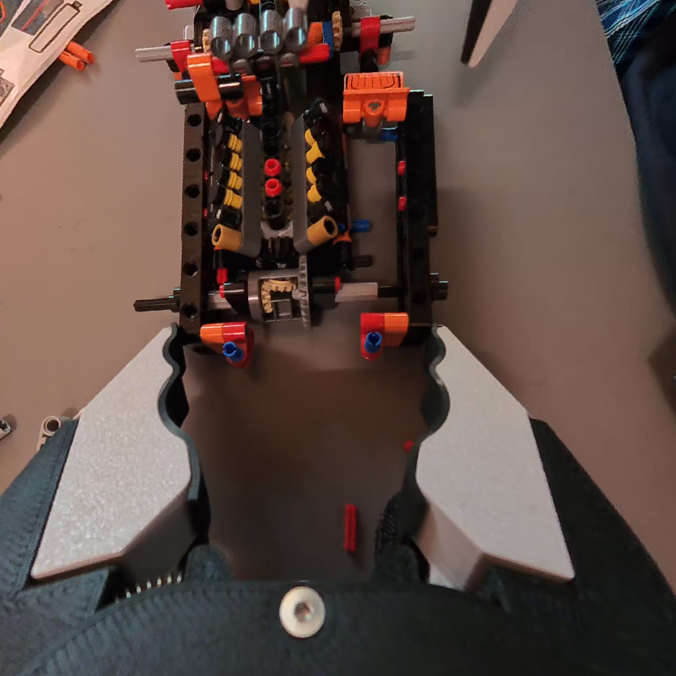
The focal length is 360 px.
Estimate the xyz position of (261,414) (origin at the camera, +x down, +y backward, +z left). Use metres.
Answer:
(0.031, -0.142, 0.032)

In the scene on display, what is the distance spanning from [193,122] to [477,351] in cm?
14.8

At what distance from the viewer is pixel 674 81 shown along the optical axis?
0.587 feet

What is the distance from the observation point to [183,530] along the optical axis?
0.066m

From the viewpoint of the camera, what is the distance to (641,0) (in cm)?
20.1

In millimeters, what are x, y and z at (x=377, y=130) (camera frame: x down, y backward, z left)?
(-83, -156, -14)

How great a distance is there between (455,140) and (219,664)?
20.2 cm

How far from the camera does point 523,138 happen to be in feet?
0.599

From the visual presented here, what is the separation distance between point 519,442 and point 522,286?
9.8 cm

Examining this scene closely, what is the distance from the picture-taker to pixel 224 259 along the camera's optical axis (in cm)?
13.6

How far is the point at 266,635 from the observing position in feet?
0.144

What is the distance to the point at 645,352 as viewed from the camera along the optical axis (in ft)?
0.518

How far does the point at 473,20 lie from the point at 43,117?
19.5 centimetres

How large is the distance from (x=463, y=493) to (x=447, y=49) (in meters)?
0.212

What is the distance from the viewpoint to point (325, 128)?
0.138 metres

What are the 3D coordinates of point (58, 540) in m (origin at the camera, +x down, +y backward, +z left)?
(0.034, -0.055, 0.048)

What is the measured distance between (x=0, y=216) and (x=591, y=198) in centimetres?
26.7

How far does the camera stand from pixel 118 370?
14.3 cm
